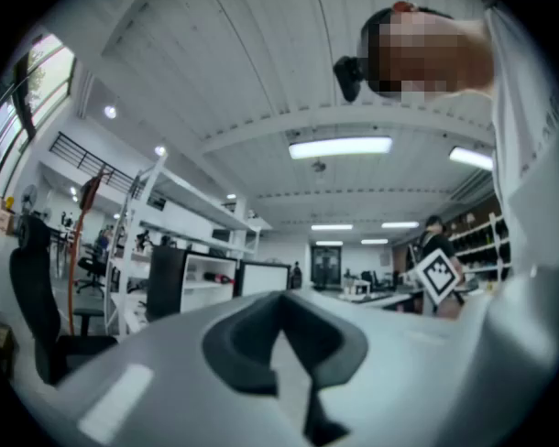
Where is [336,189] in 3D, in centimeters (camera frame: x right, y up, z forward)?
(125.6, 75.3, 284.5)

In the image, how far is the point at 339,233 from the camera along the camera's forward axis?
5.81 meters

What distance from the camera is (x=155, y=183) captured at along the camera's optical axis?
3.537 feet

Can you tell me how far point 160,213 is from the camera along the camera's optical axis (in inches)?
203.63

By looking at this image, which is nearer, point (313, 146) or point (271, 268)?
point (271, 268)

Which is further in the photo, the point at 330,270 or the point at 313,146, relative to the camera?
the point at 330,270

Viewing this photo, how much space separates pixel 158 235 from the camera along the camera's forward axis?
3.48m

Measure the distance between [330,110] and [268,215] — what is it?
3.43 metres

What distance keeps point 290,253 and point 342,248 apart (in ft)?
8.74

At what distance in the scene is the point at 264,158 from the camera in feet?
7.13

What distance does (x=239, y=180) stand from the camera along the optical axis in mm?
2794

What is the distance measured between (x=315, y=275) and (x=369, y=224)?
334.6cm

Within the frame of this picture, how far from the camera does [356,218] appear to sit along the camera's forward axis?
4.26 meters

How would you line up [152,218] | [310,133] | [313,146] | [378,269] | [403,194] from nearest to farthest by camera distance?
[152,218], [313,146], [310,133], [403,194], [378,269]

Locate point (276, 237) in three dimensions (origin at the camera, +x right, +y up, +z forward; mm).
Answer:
(-142, -631, 6056)

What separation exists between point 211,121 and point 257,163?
3.330 feet

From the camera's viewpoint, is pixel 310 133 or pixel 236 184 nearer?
pixel 310 133

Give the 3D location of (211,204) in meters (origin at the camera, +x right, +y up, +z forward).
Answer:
(-0.791, 0.217, 1.490)

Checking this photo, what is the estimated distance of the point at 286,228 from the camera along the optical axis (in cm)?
522.9

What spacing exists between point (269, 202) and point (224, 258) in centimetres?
284.9

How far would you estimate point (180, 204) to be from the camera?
1571 millimetres

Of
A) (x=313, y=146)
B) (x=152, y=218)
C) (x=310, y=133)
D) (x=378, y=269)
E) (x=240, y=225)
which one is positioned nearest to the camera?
(x=152, y=218)

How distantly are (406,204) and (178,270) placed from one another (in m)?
4.64
